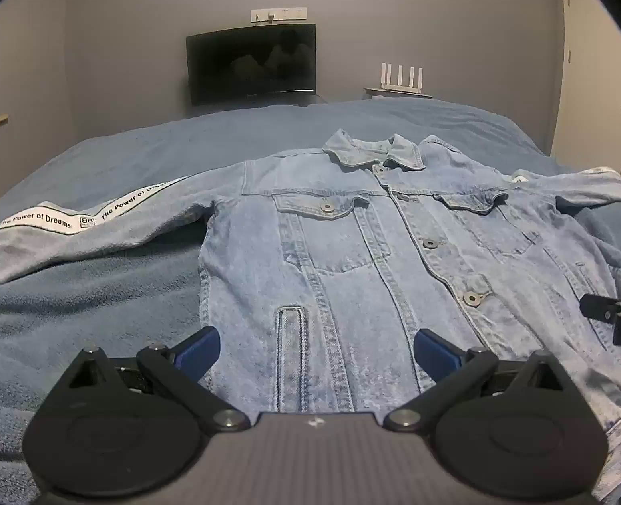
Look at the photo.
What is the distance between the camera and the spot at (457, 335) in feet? 0.8 feet
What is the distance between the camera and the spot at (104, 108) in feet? 5.5 feet
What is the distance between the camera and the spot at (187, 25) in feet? 4.9 feet
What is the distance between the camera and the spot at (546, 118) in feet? 6.8 feet
